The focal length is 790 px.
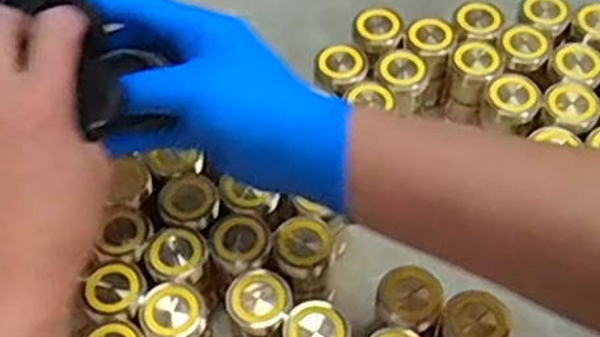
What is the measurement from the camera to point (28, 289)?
347 mm

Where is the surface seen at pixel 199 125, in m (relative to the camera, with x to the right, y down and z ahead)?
(-0.052, -0.023, 0.411)

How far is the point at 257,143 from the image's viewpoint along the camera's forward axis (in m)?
0.408

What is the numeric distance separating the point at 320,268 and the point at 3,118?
8.55 inches

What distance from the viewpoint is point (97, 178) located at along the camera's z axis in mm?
388

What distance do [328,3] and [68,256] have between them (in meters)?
0.393

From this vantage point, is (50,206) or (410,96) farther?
(410,96)

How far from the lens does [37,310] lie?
0.348 meters

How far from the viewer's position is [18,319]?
0.338 metres

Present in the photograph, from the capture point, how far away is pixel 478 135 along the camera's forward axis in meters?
0.359

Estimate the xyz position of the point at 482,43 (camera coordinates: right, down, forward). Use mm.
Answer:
(133, -91, 580)

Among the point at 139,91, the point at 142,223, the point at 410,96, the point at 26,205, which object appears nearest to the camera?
the point at 26,205

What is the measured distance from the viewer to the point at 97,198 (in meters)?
0.389

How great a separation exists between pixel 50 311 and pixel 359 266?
24.2cm

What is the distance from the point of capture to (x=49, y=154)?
1.199 feet

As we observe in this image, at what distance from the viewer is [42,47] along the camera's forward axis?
375 mm

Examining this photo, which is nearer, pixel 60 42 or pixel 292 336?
pixel 60 42

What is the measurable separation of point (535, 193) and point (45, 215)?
0.730 feet

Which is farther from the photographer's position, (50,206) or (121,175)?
(121,175)

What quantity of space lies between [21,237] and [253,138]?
124 millimetres

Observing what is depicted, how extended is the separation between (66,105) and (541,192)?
222 mm

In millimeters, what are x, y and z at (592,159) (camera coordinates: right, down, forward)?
(126, -4, 344)

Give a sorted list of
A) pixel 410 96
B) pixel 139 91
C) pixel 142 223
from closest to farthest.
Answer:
pixel 139 91 → pixel 142 223 → pixel 410 96
